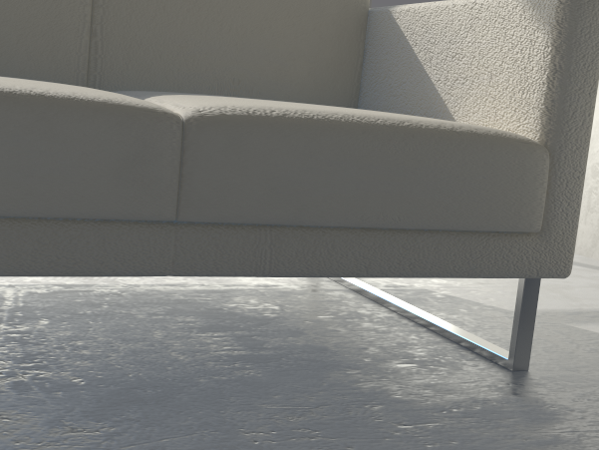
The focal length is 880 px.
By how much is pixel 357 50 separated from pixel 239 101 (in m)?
0.67

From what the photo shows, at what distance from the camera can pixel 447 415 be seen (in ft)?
3.81

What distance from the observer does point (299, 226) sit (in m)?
1.18

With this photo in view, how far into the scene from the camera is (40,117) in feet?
3.28

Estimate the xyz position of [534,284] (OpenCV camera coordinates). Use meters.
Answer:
(0.37, 0.09, 1.38)

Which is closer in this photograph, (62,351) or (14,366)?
(14,366)

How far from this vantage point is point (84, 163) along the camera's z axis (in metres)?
1.03

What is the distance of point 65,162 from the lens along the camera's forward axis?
102cm

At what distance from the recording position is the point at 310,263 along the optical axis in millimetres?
1192

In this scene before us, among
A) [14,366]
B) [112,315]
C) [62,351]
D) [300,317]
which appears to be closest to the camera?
[14,366]

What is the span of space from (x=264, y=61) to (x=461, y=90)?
0.42 m

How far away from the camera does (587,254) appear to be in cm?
267

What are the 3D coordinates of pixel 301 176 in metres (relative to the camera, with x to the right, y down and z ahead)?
(0.00, -0.06, 1.15)

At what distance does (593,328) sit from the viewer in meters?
1.74

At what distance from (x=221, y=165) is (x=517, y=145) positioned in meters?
0.46

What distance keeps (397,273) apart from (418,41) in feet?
1.90

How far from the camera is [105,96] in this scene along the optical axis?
1.07 meters

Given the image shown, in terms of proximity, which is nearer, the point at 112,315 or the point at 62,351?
the point at 62,351

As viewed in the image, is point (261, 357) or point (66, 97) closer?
point (66, 97)

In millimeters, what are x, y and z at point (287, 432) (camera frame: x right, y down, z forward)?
(-14, 245, 1048)

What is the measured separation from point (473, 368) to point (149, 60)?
2.66 ft

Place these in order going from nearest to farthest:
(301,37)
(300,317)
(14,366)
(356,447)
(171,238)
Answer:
(356,447) → (171,238) → (14,366) → (300,317) → (301,37)

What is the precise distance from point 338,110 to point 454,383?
0.44 m
